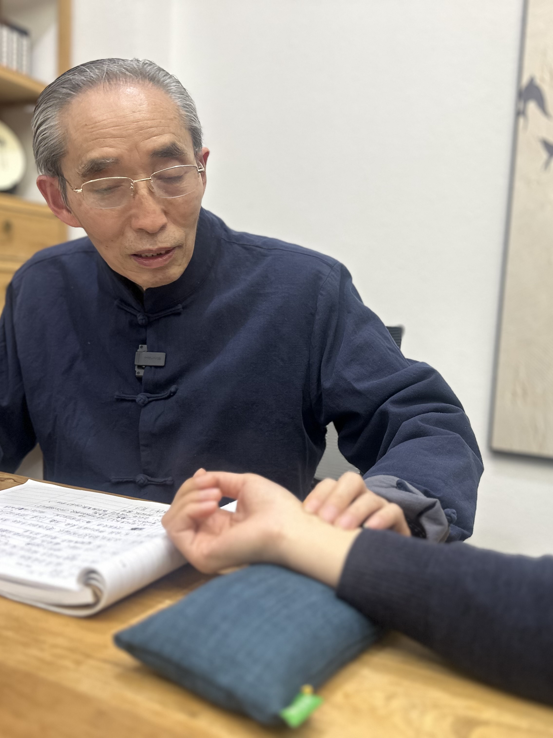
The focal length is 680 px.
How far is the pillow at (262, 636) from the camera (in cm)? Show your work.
Opposite edges: (115, 642), (378, 629)
Actual span ≈ 18.6 cm
Span in the image = √((378 − 115)² + (642 − 629)²) = 263 px
Depth = focal length × actual span / span in the image = 680 × 18.6 / 263 = 48.1 cm
